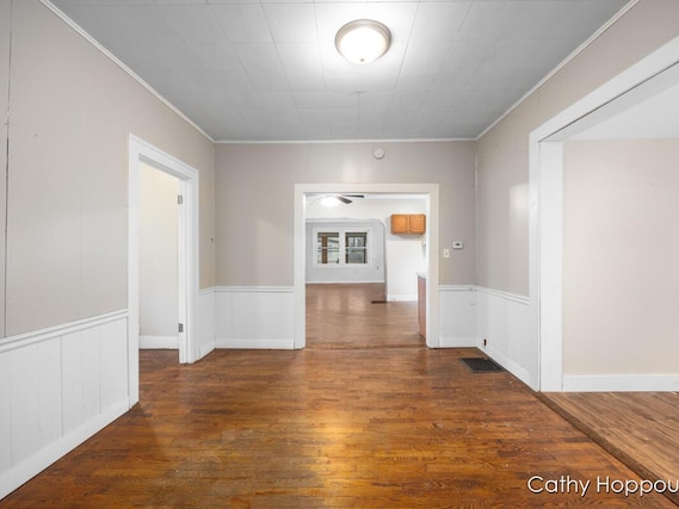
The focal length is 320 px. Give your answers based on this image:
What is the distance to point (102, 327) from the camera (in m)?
2.19

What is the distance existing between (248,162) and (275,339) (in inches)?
91.0

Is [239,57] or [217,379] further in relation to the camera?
[217,379]

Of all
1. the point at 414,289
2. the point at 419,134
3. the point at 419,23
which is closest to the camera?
the point at 419,23

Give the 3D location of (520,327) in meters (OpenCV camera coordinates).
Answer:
(1.74, 0.70, 3.02)

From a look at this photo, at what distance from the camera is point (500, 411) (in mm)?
2409

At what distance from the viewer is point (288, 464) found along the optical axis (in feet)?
5.95

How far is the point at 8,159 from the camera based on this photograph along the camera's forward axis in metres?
1.60

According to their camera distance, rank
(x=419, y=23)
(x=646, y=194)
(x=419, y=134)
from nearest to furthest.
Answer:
1. (x=419, y=23)
2. (x=646, y=194)
3. (x=419, y=134)

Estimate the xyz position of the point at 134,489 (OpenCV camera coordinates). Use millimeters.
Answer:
(-1060, 1214, 1637)

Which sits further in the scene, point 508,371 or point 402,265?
point 402,265

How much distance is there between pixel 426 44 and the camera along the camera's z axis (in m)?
2.16

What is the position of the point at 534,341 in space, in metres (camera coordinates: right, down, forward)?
(1.71, 0.77, 2.77)

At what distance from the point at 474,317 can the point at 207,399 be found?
3.21 m

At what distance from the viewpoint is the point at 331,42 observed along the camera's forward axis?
2153 mm

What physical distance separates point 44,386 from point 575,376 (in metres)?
3.82

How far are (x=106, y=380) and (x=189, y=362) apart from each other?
1.29m

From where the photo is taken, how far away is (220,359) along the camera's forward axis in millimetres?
3680

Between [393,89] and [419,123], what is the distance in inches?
33.4

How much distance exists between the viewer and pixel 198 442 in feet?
6.67

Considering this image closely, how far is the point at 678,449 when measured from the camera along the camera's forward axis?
1883mm

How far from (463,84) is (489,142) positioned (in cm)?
119
